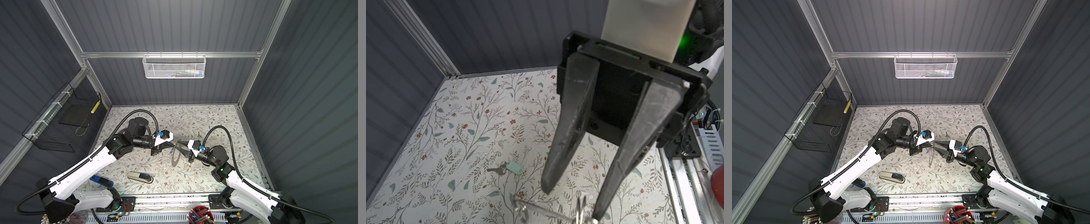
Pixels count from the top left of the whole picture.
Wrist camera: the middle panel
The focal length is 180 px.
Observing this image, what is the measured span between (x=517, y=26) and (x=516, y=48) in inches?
3.21

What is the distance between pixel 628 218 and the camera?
32.0cm

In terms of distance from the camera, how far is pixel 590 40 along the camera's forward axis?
5.33 inches

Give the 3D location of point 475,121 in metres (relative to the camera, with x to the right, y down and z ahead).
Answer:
(-0.202, 0.032, 0.603)

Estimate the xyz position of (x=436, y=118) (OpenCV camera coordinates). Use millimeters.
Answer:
(-335, 24, 659)

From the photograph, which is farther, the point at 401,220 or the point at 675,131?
the point at 401,220

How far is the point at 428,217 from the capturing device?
446mm

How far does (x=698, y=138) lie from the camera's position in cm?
37.3

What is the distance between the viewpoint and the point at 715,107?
15.40 inches

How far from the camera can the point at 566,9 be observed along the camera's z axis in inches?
23.28

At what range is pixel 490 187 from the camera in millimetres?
449

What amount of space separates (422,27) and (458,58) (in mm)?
130

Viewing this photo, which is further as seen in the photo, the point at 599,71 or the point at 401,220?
the point at 401,220

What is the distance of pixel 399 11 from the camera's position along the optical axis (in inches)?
26.91

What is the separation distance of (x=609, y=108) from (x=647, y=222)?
0.292 metres

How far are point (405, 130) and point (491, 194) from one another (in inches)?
15.94

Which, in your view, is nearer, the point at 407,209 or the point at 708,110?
the point at 708,110

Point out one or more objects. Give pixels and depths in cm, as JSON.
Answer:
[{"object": "desk", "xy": [440, 223], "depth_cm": 43.0}, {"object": "mint key", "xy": [513, 168], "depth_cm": 46.3}]
